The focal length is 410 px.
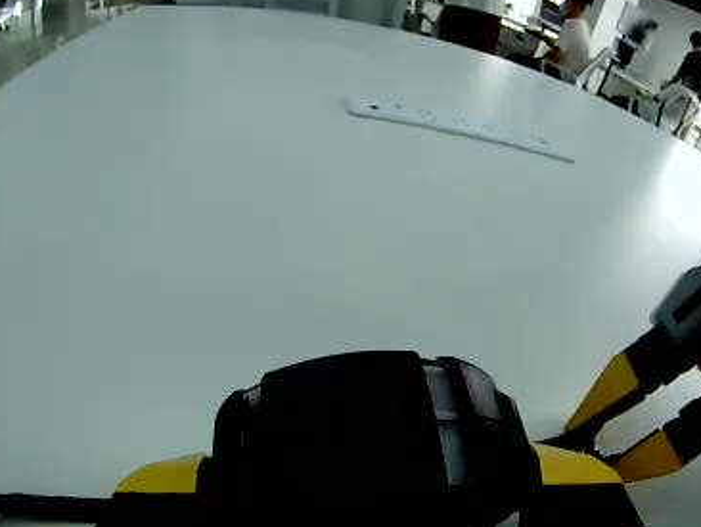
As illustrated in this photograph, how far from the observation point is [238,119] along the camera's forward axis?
332 millimetres

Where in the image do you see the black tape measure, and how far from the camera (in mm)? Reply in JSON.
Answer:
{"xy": [366, 472], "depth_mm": 74}

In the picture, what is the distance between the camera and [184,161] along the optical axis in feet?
0.89

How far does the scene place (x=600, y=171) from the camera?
0.46 meters

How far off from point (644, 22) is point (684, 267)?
16.140 feet

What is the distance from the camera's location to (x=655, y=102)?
2.59m

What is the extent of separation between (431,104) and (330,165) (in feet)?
0.77

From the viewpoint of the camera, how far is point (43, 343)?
0.480ft

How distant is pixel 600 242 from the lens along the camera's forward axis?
0.31m

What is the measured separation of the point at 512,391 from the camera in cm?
18.2

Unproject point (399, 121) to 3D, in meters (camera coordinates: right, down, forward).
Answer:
(0.048, -0.145, 0.398)

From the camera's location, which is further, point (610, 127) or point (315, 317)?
point (610, 127)

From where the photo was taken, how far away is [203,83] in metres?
0.38

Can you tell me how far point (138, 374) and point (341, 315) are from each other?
100mm

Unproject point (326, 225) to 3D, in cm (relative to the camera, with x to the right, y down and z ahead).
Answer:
(-1.5, -2.3, 24.9)

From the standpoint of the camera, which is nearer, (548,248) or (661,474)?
(661,474)

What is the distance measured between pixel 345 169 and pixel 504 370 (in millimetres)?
186

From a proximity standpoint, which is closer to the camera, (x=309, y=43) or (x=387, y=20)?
(x=309, y=43)
